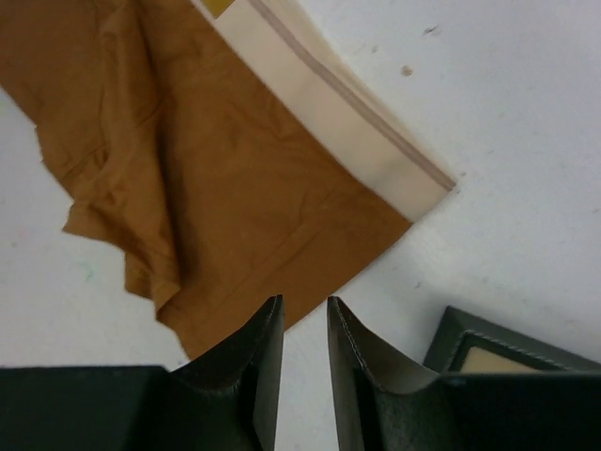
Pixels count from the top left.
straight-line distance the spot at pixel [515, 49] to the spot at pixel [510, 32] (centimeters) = 1.0
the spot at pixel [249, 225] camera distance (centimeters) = 24.6
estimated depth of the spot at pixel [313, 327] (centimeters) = 25.0
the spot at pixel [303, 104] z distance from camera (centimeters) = 23.5
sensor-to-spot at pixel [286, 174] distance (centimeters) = 23.9
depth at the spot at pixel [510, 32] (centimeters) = 21.1
